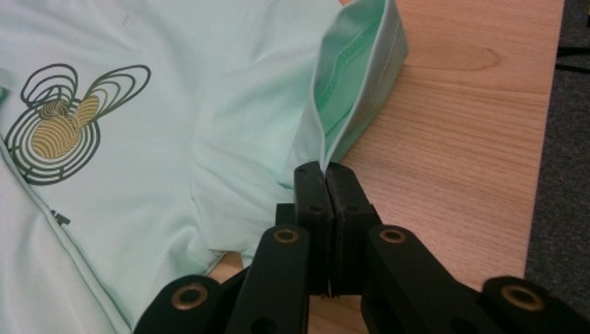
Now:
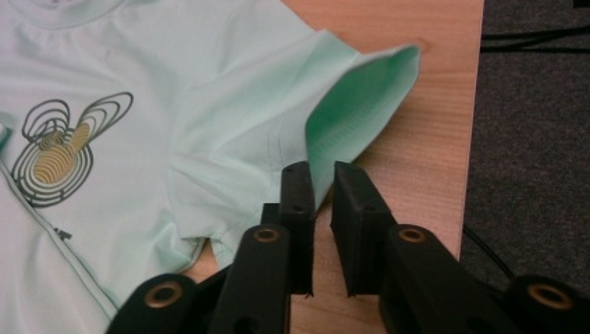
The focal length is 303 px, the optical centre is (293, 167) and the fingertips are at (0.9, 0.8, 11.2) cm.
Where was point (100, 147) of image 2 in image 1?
[109, 126]
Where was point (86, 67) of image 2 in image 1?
[100, 30]
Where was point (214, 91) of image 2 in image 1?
[249, 80]
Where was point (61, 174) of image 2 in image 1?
[63, 150]
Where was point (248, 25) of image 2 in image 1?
[288, 11]
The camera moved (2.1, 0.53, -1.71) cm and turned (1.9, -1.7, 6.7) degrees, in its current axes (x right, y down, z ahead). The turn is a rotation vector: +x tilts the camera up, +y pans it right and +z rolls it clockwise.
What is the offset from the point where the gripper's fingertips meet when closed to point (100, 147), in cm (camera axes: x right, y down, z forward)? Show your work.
In image 1: (109, 126)
Lens distortion: small, but the parallax is too slight for a reliable depth
Depth by eye ≈ 16.1 cm
Right of the camera = (x − centre x) × depth / focal length = (100 − 293) × 16.1 / 303 = -10.3 cm
Down from the camera = (y − centre y) × depth / focal length = (147 − 167) × 16.1 / 303 = -1.1 cm
From the fingertips = (right, down, depth) − fingertips = (-10.3, -1.1, 16.1) − (0.9, 0.8, 11.2) = (-11.2, -1.9, 4.9) cm
Between the fingers? no
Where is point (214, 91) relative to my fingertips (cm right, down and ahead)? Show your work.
In image 1: (249, 80)
Lens distortion: small
With the camera's turn undone = (249, 80) rotated by (-1.9, 1.7, -6.7) degrees = (249, 96)
Parallax in x = 249 − 214 = 35 px
Pixels from centre = 249 − 293 = -44 px
Depth = (focal length × move right − pixels from centre × move ahead) / parallax = (303 × 2.1 − (-44) × (-1.71)) / 35 = (636.3 − 75.24) / 35 = 561.06 / 35 = 16.0 cm
Right of the camera = (x − centre x) × depth / focal length = (214 − 293) × 16.0 / 303 = -4.2 cm
Down from the camera = (y − centre y) × depth / focal length = (91 − 167) × 16.0 / 303 = -4.0 cm
From the fingertips = (right, down, depth) − fingertips = (-4.2, -4.0, 16.0) − (0.9, 0.8, 11.2) = (-5.1, -4.8, 4.8) cm
Between the fingers? no
